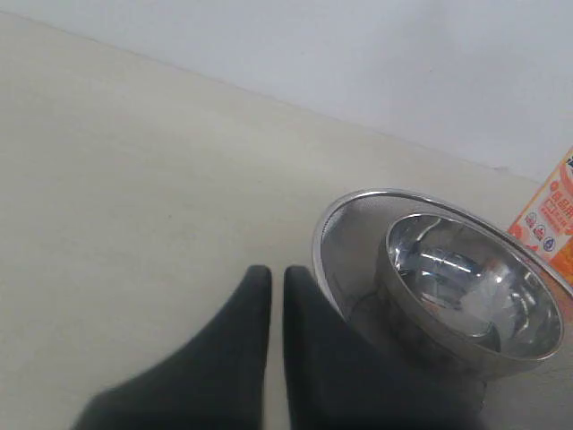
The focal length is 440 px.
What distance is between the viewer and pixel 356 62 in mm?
624

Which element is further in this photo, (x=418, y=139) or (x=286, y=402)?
(x=418, y=139)

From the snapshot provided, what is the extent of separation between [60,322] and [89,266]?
50 mm

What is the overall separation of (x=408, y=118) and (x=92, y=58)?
0.45 meters

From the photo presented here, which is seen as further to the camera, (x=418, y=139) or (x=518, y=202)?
(x=418, y=139)

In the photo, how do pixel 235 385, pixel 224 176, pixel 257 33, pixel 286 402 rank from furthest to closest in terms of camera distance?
pixel 257 33 > pixel 224 176 > pixel 286 402 > pixel 235 385

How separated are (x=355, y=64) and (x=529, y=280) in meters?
0.41

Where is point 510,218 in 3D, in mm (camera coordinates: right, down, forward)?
(291, 30, 571)

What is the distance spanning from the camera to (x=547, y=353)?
24.6 centimetres

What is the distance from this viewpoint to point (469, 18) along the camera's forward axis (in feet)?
1.88

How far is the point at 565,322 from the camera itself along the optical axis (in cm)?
28.9

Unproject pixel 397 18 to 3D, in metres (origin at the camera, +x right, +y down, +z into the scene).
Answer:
(0.148, -0.232, 0.584)

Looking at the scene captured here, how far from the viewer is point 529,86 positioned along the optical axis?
61.3 centimetres

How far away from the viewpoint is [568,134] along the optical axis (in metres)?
0.65

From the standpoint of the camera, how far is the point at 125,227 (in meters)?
0.36

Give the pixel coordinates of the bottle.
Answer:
(548, 225)

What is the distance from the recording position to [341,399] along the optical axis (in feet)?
0.19

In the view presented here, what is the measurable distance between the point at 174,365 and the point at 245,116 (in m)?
0.54
